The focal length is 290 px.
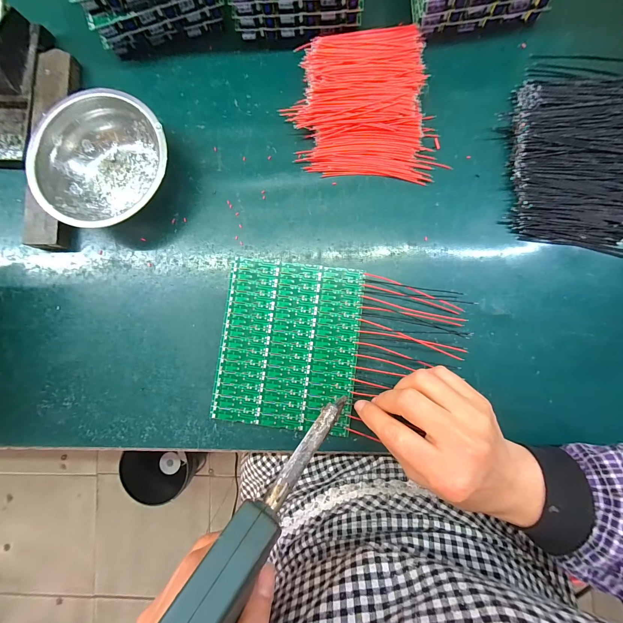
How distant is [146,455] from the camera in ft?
2.736

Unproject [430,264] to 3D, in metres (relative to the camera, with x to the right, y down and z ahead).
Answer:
(0.114, -0.045, 0.276)

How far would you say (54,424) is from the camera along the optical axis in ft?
0.940

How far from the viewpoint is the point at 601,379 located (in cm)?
25.7

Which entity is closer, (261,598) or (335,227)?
(261,598)

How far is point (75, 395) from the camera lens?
28.6cm

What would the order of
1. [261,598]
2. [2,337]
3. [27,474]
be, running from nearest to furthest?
[261,598], [2,337], [27,474]

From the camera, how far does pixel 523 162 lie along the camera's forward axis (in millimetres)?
265

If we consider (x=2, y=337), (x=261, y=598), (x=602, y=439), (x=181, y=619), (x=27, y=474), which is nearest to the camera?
(x=181, y=619)

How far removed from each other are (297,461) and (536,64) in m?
0.421

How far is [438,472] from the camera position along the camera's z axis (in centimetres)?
18.6

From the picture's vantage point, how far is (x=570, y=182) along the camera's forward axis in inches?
10.15

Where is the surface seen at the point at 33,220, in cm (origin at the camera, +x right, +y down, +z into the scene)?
(-27.2, -8.9, 28.2)

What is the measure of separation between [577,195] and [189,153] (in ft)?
1.225

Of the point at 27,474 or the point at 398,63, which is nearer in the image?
the point at 398,63

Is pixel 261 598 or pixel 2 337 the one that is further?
pixel 2 337

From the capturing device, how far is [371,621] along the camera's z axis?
0.624 ft

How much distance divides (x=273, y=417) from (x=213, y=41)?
1.276ft

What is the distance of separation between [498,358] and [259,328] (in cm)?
22.1

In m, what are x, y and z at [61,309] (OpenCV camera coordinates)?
(-0.256, -0.002, 0.294)

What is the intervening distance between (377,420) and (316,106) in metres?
0.287

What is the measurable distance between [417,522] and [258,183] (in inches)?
14.43

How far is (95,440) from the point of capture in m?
0.280
